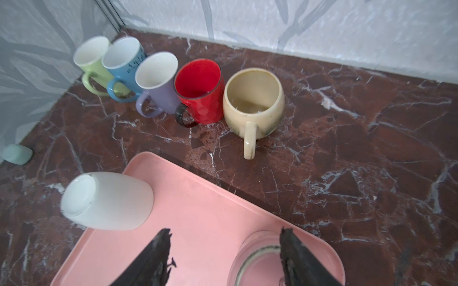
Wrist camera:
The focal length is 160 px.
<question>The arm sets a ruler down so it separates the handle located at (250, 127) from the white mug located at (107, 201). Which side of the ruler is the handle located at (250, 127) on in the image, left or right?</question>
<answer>Right</answer>
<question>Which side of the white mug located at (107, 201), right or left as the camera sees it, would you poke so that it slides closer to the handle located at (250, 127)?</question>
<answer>Left</answer>
